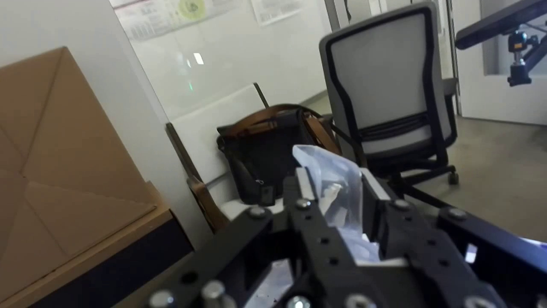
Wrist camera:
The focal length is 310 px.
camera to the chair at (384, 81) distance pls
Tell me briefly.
Maybe 1.23 m.
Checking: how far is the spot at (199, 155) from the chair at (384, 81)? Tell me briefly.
I get 0.85 m.
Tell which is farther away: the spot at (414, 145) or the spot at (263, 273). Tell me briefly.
I'd go with the spot at (414, 145).
